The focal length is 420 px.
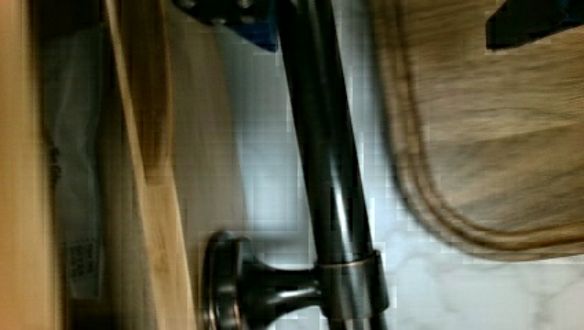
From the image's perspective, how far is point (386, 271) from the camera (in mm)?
238

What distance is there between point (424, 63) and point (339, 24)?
53 millimetres

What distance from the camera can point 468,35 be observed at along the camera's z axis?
0.720 feet

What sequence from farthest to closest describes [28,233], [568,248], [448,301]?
[448,301] → [568,248] → [28,233]

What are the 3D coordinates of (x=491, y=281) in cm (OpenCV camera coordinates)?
(10.5, 6.6, 23.3)

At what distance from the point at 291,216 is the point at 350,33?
0.357 ft

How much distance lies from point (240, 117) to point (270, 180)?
0.041 metres

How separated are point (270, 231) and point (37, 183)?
5.62 inches

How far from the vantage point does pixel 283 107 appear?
244 millimetres

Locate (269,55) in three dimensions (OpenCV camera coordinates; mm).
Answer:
(-17, -60, 244)

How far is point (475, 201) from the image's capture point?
0.218m

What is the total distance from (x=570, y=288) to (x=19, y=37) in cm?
27.1

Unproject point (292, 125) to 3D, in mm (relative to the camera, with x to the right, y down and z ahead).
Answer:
(-3, -20, 243)

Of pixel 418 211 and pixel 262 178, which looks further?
pixel 262 178

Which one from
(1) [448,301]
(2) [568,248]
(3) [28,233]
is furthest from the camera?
(1) [448,301]

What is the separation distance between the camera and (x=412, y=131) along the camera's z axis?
22.3 cm

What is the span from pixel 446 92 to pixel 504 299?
0.383 feet

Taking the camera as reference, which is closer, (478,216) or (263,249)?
(478,216)

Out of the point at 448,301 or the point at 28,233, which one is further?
the point at 448,301

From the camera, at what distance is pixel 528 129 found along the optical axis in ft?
0.709

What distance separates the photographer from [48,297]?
117 millimetres

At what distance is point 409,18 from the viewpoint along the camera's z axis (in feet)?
0.731

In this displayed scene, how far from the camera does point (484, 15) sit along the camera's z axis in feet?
0.717
